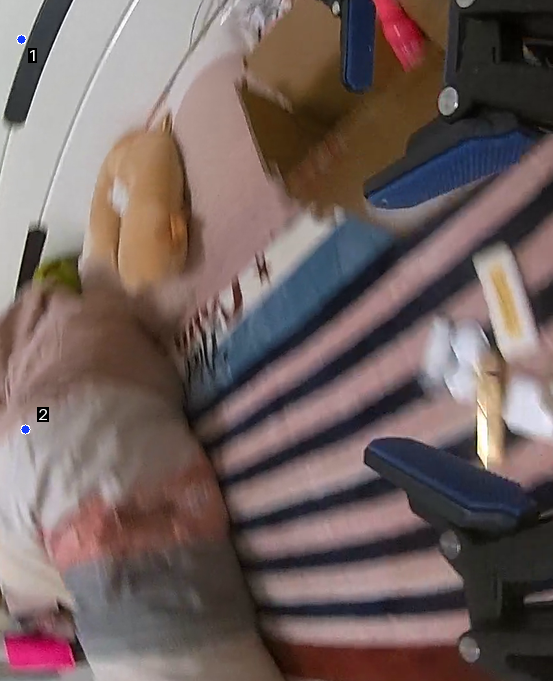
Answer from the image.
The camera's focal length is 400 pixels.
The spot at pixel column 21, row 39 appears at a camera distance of 47.5 cm.
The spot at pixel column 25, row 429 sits 45.4 cm from the camera.
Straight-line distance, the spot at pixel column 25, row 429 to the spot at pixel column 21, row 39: 70.8 cm.
